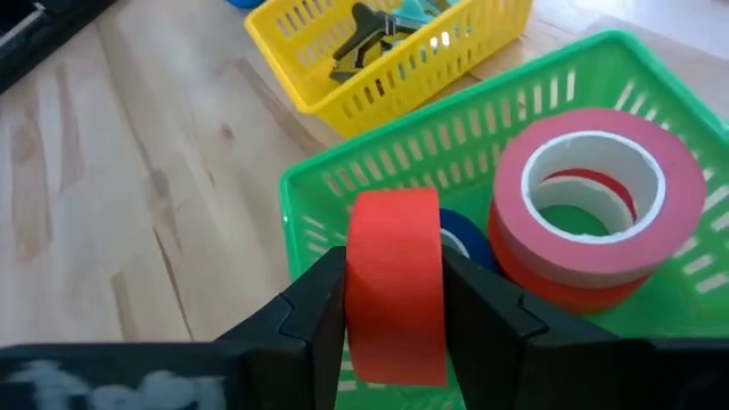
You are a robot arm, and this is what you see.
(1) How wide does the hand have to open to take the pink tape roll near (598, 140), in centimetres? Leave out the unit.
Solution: 5.8
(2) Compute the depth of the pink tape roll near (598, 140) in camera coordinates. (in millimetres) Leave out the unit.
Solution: 122
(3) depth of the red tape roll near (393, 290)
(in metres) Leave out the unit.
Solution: 0.089
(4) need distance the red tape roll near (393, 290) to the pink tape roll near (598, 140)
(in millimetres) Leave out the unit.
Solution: 88
